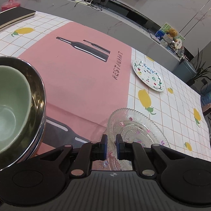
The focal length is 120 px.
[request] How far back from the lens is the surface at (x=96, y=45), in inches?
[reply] Its depth is about 14.6 in.
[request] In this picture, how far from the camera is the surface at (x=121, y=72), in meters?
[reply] Roughly 0.343 m from the viewpoint.
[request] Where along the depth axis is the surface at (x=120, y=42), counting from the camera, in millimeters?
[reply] Maybe 474 mm.
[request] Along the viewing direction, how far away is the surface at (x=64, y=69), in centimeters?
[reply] Roughly 25.5 cm.
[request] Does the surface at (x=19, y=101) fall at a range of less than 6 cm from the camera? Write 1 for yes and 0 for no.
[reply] 0
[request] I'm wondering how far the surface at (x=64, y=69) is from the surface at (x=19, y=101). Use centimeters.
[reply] About 16.8 cm apart.
